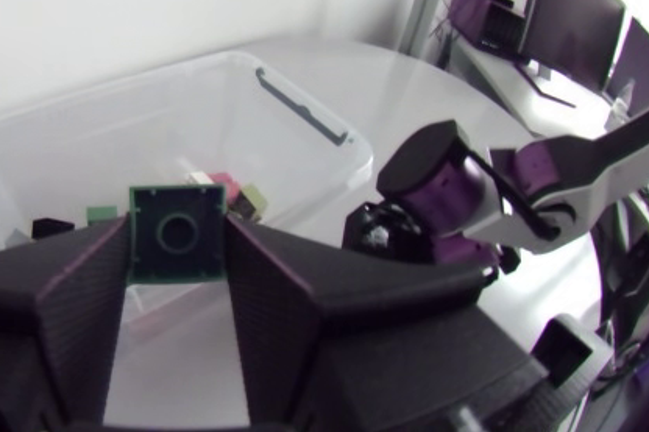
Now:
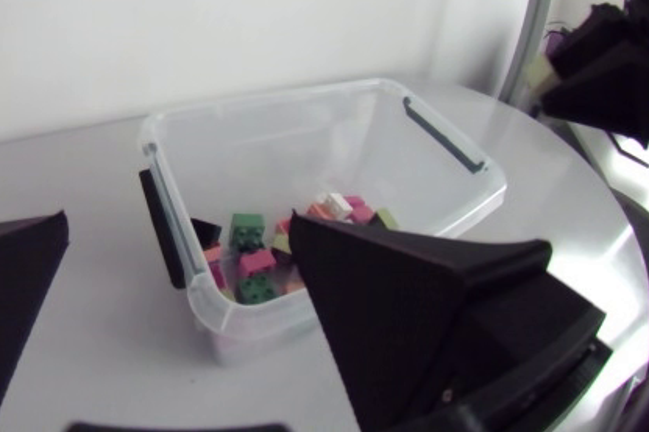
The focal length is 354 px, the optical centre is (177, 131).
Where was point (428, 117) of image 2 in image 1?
[283, 89]
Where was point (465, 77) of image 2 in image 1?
[364, 30]
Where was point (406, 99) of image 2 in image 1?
[259, 70]
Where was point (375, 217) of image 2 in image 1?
[240, 195]
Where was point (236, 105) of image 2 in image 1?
[61, 103]
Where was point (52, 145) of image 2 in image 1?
out of view
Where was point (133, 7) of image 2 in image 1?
out of view
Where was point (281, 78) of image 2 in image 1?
[154, 53]
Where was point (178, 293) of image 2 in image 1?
hidden
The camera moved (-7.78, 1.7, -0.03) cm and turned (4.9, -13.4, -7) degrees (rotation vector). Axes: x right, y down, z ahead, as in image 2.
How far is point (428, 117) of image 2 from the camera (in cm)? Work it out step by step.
Same point in image 1: (283, 89)
Lens distortion: too large to triangulate
Estimated depth ≈ 29.7 cm
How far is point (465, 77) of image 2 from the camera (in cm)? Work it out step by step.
Same point in image 1: (364, 30)
Lens distortion: too large to triangulate
Estimated depth ≈ 90.8 cm
